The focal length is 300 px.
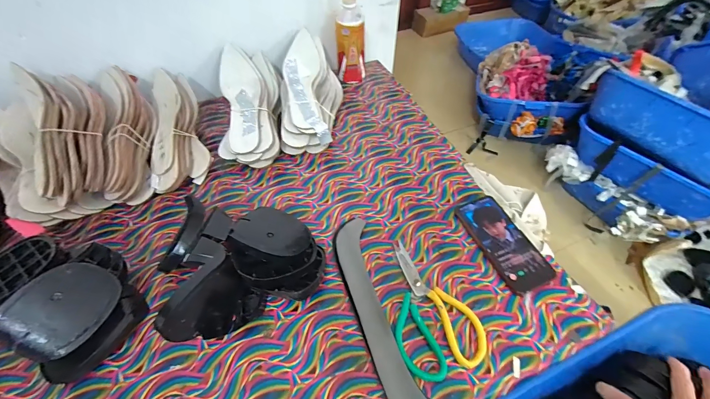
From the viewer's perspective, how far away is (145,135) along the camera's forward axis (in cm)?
58.3

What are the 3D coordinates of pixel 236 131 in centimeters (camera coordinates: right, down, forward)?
(-22.5, -12.9, 57.2)

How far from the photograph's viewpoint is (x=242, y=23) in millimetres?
1028

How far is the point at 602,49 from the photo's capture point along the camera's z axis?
1679 mm

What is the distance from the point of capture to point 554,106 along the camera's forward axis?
1.417 metres

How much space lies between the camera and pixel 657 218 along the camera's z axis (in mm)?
1150

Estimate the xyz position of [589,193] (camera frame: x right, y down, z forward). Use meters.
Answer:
(0.982, -0.026, 1.259)

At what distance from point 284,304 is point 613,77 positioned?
4.638 ft

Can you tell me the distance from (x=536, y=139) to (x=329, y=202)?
1397 millimetres

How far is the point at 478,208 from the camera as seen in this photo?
0.509 m

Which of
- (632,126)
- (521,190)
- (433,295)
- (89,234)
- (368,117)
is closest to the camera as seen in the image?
(433,295)

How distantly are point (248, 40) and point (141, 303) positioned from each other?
923 mm

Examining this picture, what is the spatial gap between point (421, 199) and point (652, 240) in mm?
1136

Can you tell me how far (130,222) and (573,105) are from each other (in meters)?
1.711

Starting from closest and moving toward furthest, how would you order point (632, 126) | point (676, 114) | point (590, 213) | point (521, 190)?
1. point (521, 190)
2. point (676, 114)
3. point (632, 126)
4. point (590, 213)

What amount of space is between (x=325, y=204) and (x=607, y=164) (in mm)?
1285

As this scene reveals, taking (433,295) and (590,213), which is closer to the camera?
(433,295)

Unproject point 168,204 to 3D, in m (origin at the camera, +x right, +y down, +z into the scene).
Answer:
(-0.337, 0.009, 0.543)

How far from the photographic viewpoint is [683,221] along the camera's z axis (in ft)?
3.616

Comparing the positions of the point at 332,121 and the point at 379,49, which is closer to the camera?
the point at 332,121

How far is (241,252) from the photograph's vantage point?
15.47 inches

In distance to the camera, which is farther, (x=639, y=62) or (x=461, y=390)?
(x=639, y=62)

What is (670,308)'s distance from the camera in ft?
1.560
